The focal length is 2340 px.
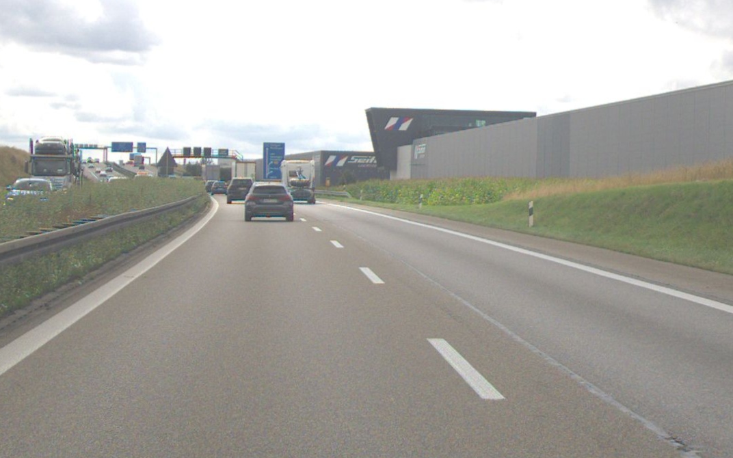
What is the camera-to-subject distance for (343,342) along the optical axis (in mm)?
21743

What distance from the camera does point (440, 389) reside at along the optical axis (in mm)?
16898

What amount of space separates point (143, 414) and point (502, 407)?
7.85 ft

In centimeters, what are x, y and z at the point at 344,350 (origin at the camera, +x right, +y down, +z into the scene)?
(-19, 106, 2069)

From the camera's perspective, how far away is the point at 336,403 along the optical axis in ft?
52.4

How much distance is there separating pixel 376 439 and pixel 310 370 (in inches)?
191

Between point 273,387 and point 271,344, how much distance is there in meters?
4.24

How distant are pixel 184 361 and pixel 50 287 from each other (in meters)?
9.65

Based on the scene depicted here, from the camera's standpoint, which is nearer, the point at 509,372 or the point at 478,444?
the point at 478,444

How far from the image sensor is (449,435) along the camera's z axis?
1382 cm

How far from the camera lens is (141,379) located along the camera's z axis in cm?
1776

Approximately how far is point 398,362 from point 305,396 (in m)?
3.03

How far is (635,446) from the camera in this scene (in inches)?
528

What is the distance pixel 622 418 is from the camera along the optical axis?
49.0 feet

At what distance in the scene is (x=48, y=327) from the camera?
77.2ft

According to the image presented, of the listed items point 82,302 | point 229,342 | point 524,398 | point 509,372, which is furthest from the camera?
point 82,302

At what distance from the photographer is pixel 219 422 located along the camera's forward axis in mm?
14569

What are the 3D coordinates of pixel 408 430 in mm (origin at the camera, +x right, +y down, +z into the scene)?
(254, 1217, 14272)

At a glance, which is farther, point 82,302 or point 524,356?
point 82,302

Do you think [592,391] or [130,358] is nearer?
[592,391]

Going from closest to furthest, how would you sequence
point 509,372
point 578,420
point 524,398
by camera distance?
point 578,420 → point 524,398 → point 509,372

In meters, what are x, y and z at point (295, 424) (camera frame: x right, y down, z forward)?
(-0.44, 1.20, 14.45)

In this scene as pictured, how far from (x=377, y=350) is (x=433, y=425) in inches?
244
